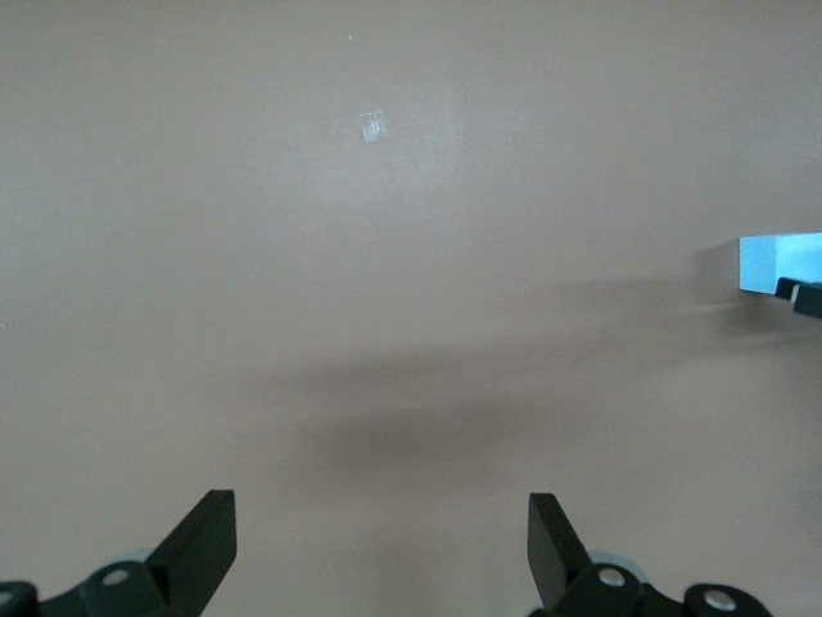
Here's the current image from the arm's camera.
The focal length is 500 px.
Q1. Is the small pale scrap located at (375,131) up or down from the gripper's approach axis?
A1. Up

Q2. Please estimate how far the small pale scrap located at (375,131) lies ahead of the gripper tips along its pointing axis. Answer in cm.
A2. Around 38.8 centimeters

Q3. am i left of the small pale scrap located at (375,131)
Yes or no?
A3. No

